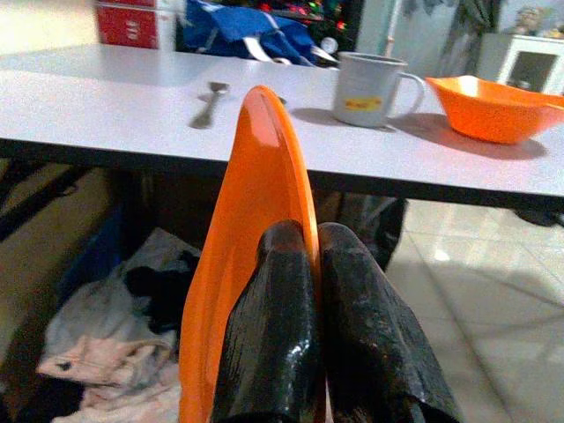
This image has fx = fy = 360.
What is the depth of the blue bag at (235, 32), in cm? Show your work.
Actual size ≈ 37.6 cm
Edges: (184, 24), (314, 45)
Size in pixels = √((314 - 184)² + (45 - 24)²) = 132 px
Depth = focal length · actual size / size in pixels = 360 · 37.6 / 132 = 102.5 cm
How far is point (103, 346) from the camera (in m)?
0.626
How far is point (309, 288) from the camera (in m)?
0.065
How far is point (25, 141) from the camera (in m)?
0.295
